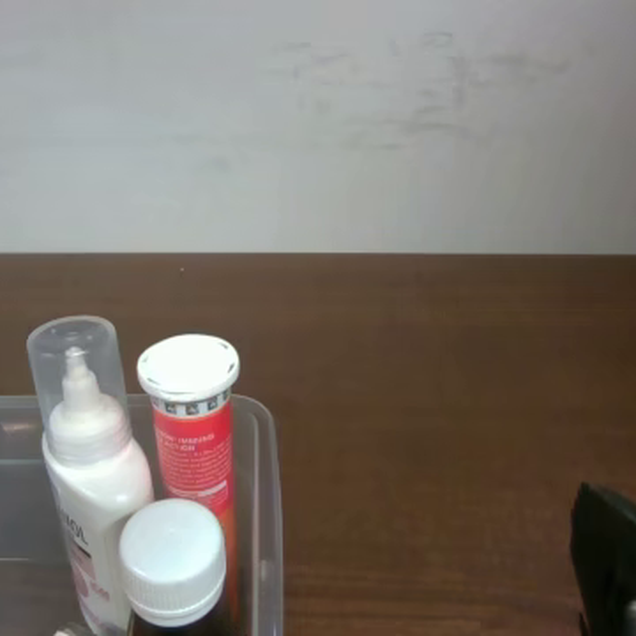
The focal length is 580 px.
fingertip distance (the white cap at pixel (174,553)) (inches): 2.9
